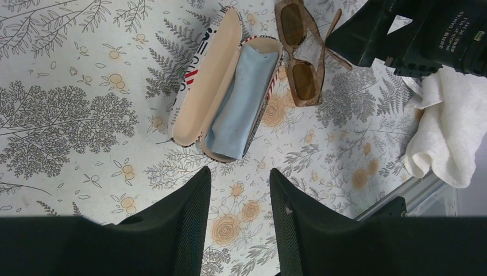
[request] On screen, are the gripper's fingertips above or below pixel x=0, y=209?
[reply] above
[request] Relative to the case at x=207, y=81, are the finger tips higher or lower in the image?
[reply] lower
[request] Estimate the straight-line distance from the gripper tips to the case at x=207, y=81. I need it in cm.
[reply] 17.2
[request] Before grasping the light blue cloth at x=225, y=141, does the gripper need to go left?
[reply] yes
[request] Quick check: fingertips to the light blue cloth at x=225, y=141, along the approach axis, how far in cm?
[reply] 9.2
